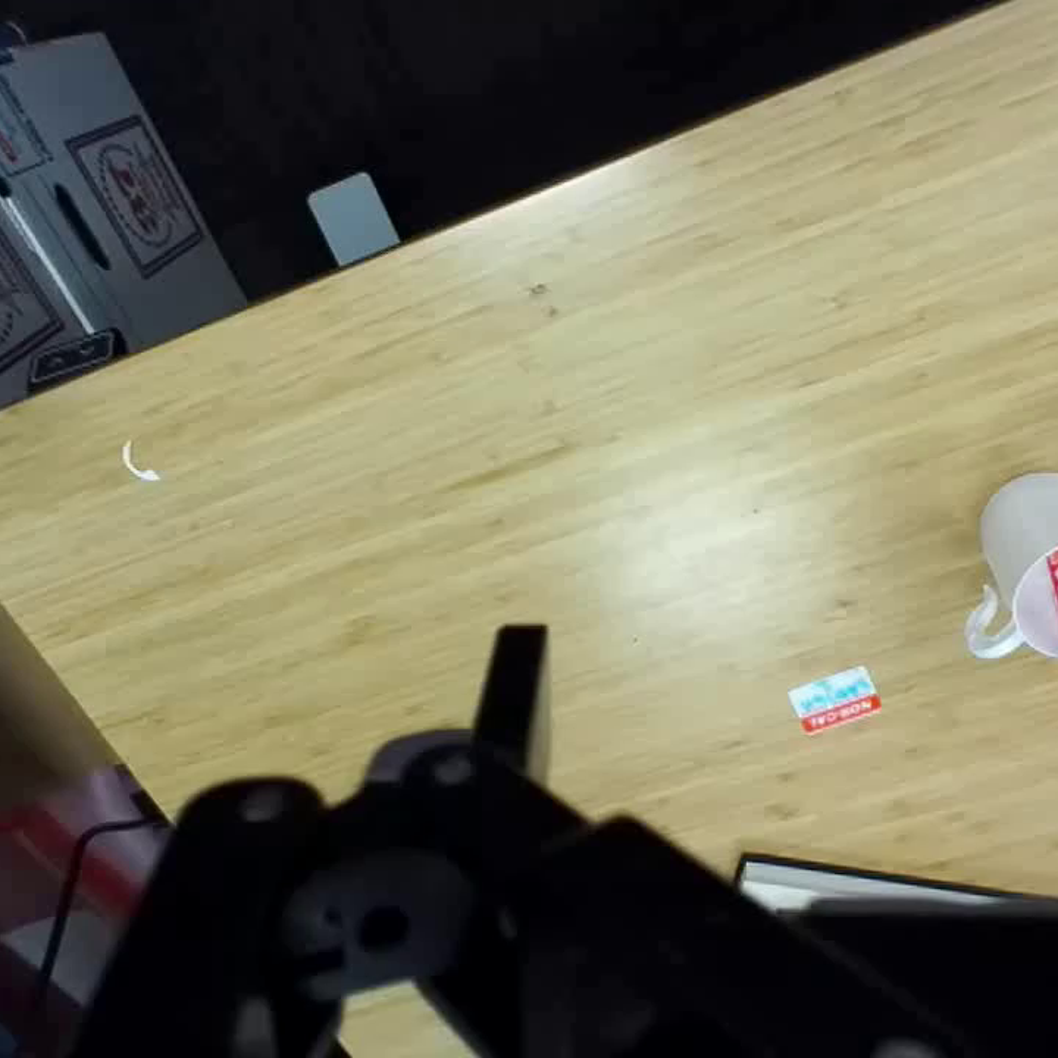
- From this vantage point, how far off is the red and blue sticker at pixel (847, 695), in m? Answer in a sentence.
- That's 0.685 meters.
